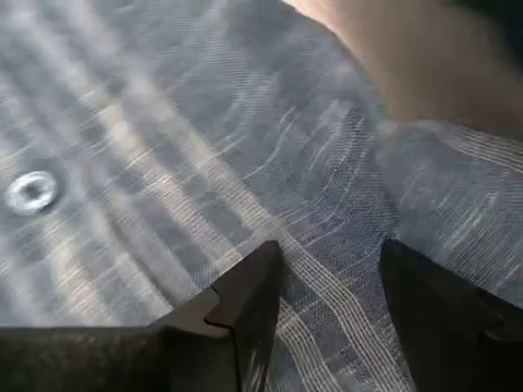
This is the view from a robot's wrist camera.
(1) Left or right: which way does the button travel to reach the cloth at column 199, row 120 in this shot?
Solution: Right.
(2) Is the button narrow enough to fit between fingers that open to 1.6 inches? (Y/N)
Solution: Y.
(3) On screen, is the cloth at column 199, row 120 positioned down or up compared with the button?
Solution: Up.
